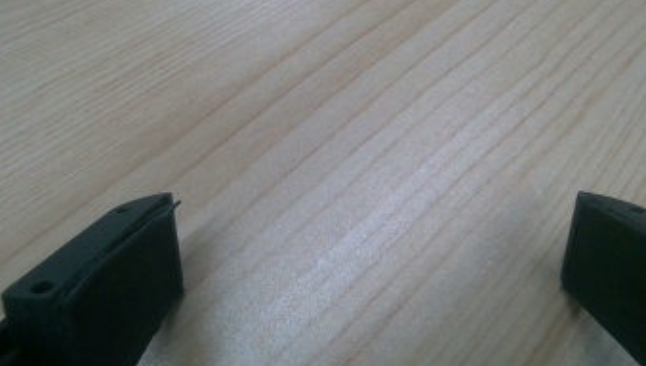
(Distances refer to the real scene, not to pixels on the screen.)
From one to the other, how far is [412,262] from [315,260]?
0.079 ft

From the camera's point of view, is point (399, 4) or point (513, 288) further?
point (399, 4)

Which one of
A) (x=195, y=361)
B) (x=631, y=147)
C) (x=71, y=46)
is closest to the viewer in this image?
(x=195, y=361)

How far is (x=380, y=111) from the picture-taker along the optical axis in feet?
0.399

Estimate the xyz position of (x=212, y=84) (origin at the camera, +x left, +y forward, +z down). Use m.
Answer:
(0.034, 0.127, -0.030)

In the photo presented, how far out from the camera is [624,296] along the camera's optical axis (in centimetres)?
7.3

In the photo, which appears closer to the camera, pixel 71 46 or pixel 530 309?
pixel 530 309

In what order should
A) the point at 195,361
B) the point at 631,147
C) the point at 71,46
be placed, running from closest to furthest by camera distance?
1. the point at 195,361
2. the point at 631,147
3. the point at 71,46

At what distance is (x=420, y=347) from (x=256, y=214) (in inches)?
2.02

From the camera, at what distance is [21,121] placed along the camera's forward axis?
0.123 metres

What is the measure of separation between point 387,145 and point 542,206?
0.143 feet

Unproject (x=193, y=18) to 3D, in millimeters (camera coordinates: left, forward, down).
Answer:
(44, 141, -56)

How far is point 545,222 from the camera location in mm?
105

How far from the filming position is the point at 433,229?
0.345ft

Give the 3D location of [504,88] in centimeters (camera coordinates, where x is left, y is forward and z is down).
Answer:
(-5.5, 12.4, -2.8)

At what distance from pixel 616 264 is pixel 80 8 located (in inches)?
6.75

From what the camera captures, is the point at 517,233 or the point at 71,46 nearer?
the point at 517,233

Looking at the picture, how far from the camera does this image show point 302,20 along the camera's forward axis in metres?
0.139

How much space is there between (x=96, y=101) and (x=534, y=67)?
5.31 inches

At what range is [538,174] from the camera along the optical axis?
11.1 cm

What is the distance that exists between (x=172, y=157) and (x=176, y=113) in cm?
1.5

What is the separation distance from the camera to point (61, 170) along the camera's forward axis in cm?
11.5

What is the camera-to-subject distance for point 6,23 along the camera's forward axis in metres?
0.141
